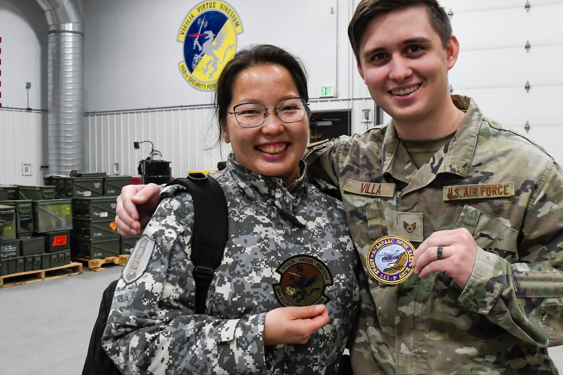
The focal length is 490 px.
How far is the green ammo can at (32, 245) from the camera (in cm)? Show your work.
Endpoints: (20, 245), (44, 245)
Real span ≈ 35.6 cm
Span in the image = 44 − 20 = 24 px
Distance = focal length × real span / span in the image = 490 × 35.6 / 24 = 726.8 cm
